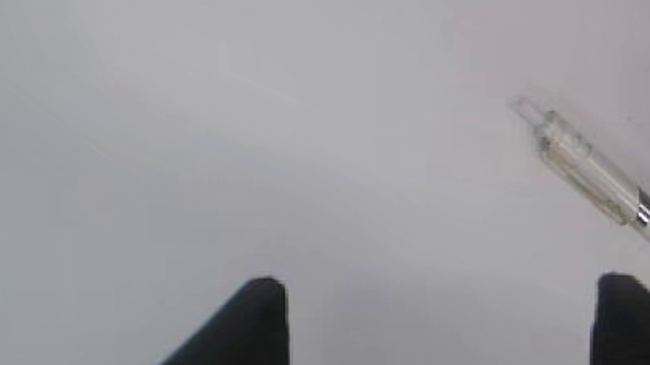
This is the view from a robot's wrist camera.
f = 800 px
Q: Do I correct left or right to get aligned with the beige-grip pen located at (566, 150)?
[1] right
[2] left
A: [1] right
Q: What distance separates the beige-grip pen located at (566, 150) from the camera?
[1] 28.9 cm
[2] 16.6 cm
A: [1] 28.9 cm
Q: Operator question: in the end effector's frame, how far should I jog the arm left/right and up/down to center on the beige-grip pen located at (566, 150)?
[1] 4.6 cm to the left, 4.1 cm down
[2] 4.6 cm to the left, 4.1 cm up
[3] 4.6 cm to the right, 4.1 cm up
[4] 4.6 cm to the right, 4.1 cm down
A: [4] 4.6 cm to the right, 4.1 cm down
